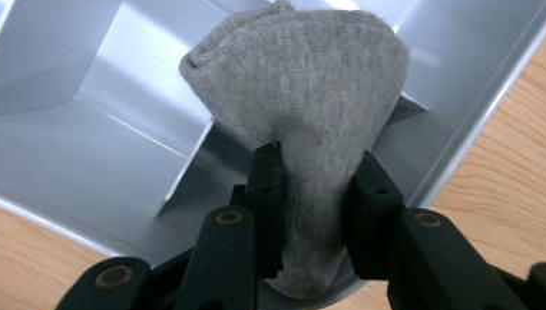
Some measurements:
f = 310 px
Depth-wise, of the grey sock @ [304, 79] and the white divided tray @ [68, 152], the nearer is the grey sock.
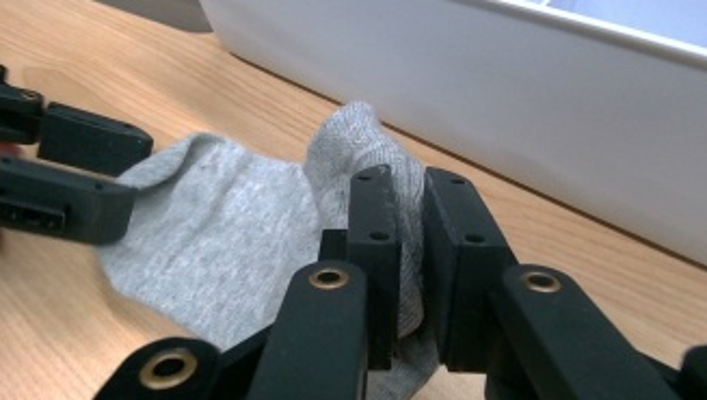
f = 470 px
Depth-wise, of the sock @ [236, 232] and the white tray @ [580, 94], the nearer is the white tray.
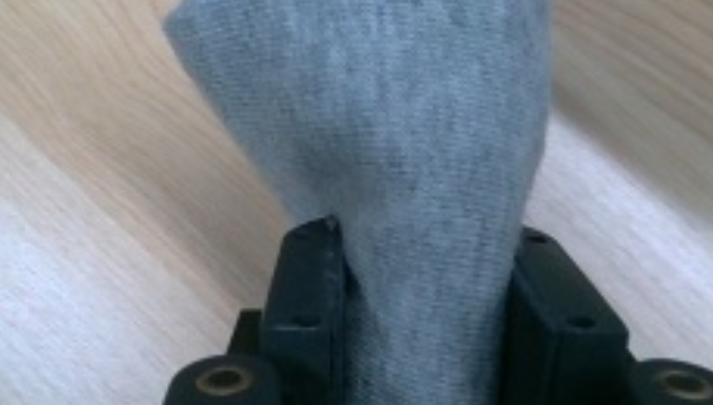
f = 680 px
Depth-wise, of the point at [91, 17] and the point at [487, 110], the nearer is the point at [487, 110].
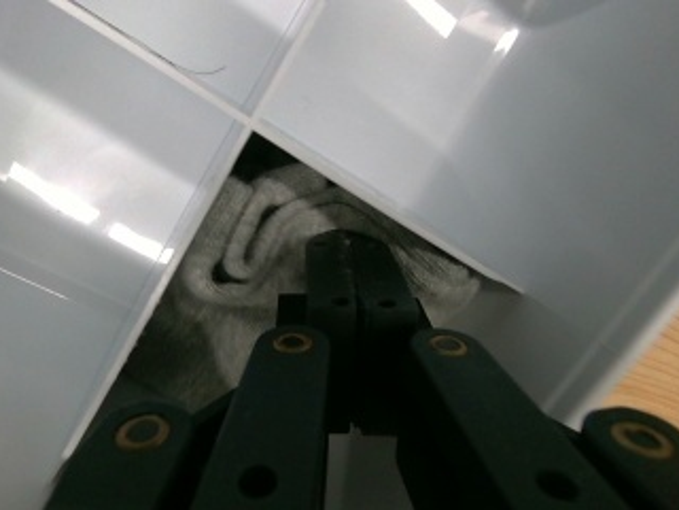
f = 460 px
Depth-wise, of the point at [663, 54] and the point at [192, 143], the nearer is the point at [663, 54].
